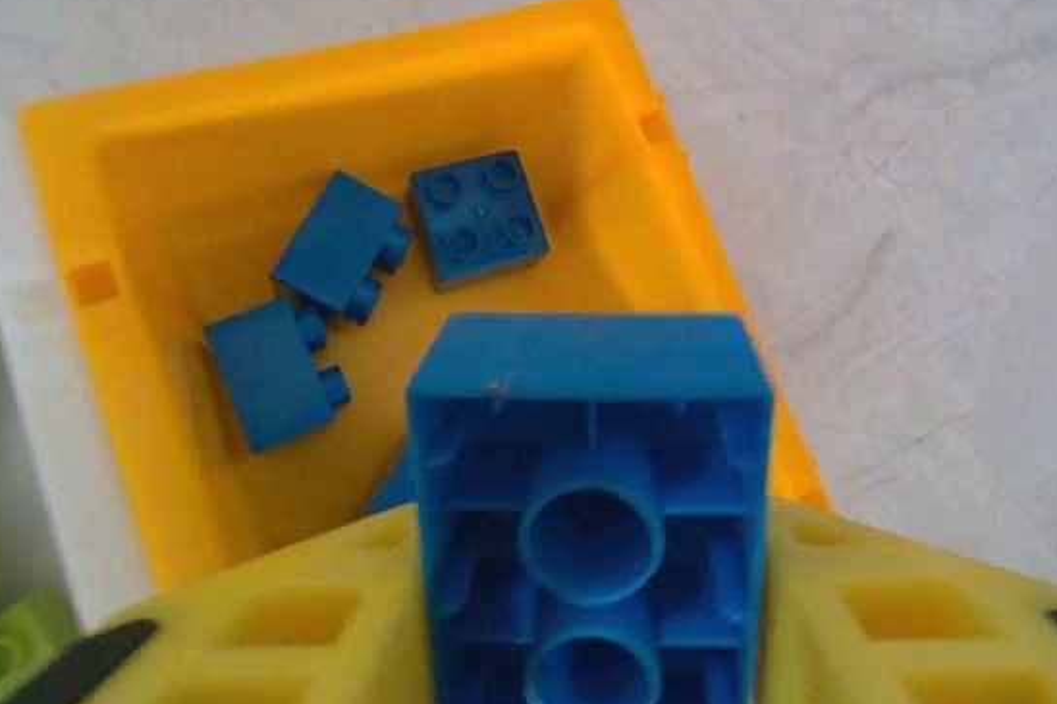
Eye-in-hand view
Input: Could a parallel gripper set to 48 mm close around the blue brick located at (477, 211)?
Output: Yes
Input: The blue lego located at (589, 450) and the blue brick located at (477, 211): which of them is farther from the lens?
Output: blue brick
